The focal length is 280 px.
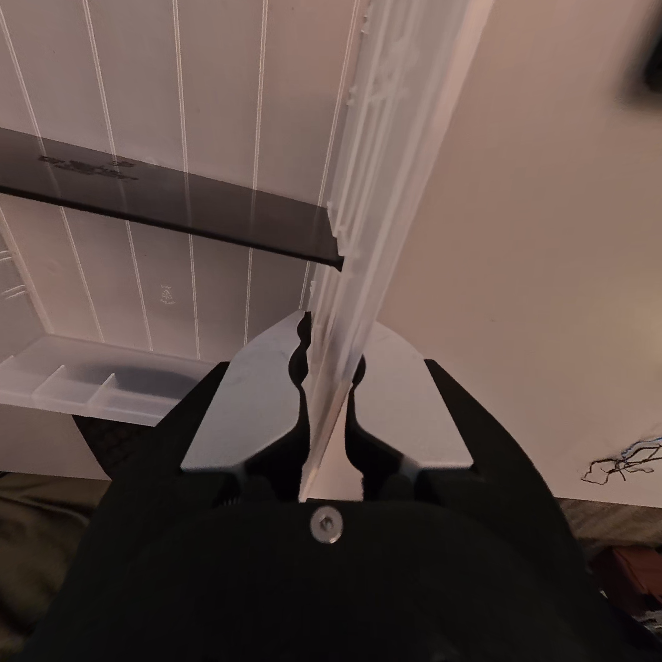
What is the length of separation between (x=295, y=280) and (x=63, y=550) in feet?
1.675

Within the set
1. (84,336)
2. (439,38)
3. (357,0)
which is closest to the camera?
(439,38)

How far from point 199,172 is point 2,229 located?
0.129 metres

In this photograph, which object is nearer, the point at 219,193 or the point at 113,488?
the point at 113,488

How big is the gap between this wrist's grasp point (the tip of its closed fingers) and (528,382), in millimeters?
184

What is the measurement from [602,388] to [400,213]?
0.899 feet

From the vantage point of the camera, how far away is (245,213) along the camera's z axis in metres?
0.105

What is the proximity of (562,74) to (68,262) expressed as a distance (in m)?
0.276

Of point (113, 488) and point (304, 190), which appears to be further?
point (304, 190)

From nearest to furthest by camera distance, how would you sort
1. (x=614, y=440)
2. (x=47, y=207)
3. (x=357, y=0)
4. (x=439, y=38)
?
(x=439, y=38), (x=357, y=0), (x=47, y=207), (x=614, y=440)

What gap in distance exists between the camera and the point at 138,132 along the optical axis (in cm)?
13.3

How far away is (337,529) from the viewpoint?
5.1cm

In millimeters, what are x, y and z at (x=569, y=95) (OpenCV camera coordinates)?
(105, -104, 123)

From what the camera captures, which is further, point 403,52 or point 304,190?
point 304,190

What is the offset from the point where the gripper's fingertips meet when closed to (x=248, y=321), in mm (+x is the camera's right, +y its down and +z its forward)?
(-56, 1, 50)

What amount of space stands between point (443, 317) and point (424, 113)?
0.502 ft

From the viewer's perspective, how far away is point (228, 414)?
0.076 m

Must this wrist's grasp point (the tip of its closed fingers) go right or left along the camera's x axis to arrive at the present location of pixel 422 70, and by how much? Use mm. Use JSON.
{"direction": "right", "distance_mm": 19}

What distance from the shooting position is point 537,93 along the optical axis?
12.2cm

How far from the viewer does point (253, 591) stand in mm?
43

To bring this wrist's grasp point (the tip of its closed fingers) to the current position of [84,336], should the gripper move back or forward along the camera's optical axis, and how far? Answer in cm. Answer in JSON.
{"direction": "forward", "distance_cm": 6.1}

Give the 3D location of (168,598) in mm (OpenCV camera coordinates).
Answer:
(-24, 40, 42)

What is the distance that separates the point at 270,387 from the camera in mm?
85

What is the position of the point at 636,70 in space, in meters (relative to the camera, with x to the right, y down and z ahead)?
(0.129, -0.110, 0.117)

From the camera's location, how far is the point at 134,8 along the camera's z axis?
110mm

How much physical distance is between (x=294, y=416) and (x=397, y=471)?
2.9 centimetres

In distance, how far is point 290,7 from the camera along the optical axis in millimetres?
109
